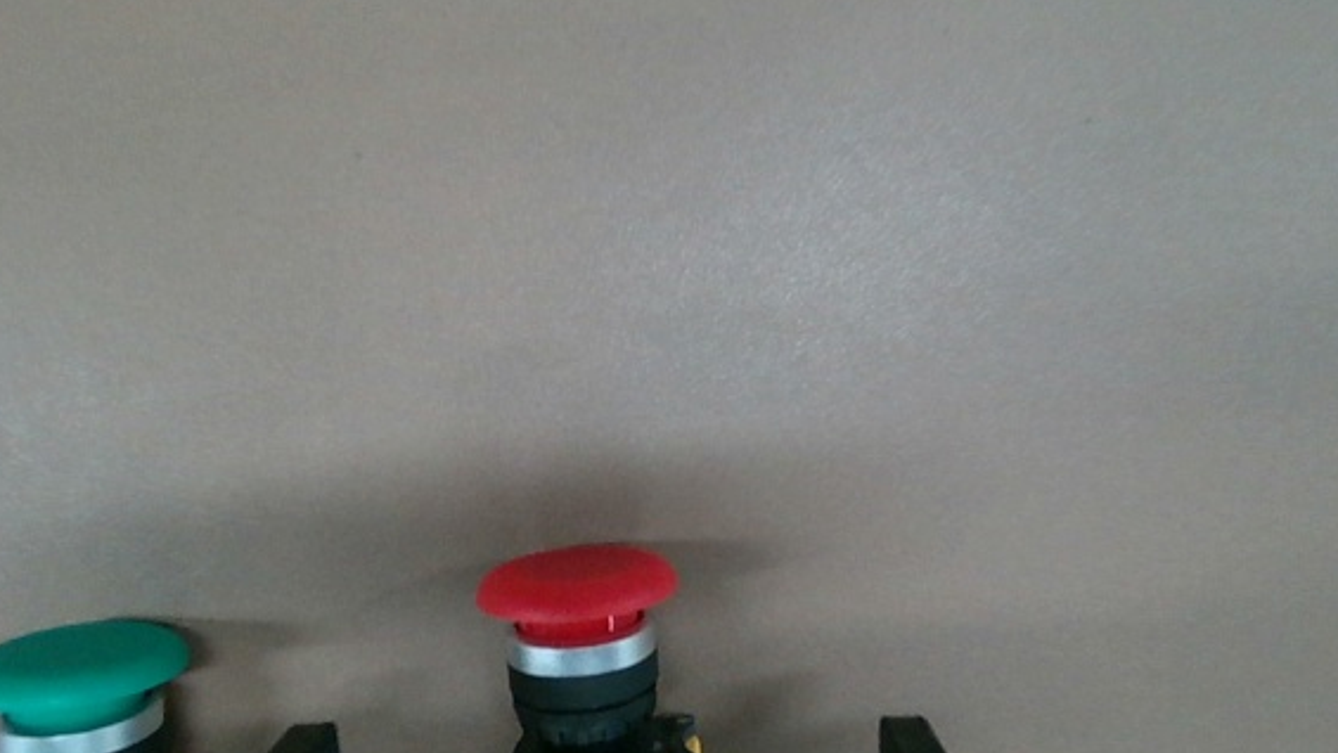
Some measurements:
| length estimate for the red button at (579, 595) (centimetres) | 3.7 |
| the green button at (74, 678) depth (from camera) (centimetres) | 17.4 |
